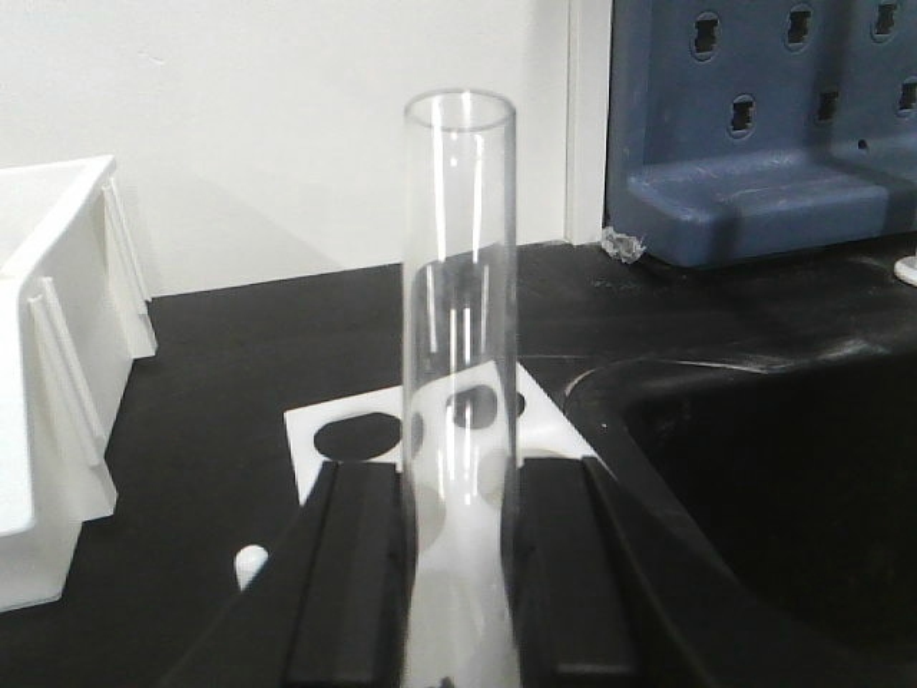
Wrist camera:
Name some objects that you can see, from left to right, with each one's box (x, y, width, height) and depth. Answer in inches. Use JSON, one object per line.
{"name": "white plastic box", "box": [0, 156, 156, 455], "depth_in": 11.9}
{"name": "small white cap", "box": [234, 545, 34, 46], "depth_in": 7.1}
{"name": "white rack with holes", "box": [284, 364, 311, 139], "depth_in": 7.0}
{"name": "black sink", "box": [566, 345, 351, 343], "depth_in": 16.1}
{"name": "blue plastic panel", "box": [606, 0, 311, 267], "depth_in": 20.1}

